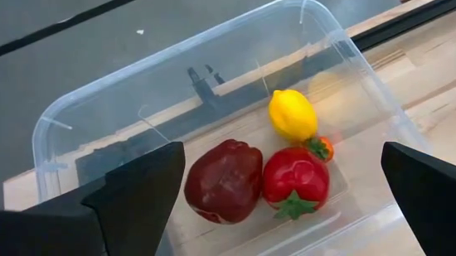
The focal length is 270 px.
Which way the red pepper moves to reach the dark red apple, left or right in the image: left.
Looking at the gripper, you'd find the yellow lemon off to the right in this shot.
The vertical direction in the picture that takes the yellow lemon to the red pepper is down.
